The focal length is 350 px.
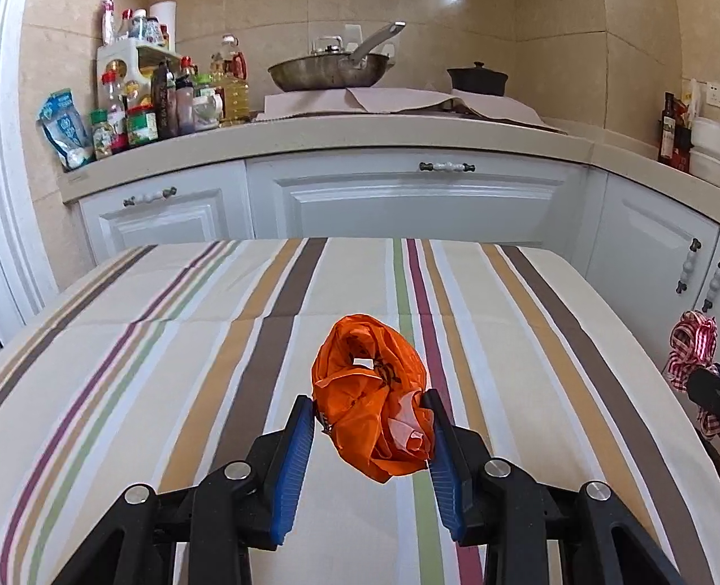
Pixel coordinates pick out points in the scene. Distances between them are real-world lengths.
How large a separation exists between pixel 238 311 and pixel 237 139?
0.384 meters

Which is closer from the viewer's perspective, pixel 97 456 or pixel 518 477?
pixel 518 477

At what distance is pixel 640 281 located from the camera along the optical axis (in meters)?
0.597

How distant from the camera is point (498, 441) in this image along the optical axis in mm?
197

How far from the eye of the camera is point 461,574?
0.123 m

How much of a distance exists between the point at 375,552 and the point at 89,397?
0.267m

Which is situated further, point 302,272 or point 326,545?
point 302,272

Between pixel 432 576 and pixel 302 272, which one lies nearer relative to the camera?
pixel 432 576

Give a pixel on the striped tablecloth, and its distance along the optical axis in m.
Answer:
(135, 368), 0.263 m

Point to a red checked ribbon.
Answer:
(692, 343)

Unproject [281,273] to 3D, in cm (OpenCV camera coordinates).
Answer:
(-9.6, -2.3, 41.7)

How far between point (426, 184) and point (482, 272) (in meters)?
0.335

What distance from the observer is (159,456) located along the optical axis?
7.29 inches

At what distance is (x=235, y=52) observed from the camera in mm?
731

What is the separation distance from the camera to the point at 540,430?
0.200 meters

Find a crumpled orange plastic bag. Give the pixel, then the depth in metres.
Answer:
[370, 399], 0.103 metres

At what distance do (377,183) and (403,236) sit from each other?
0.129 metres

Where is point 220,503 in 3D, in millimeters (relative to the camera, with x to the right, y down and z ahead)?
(-31, 45, 60)

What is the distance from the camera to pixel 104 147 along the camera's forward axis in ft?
1.702

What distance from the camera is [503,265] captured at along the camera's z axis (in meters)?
0.425
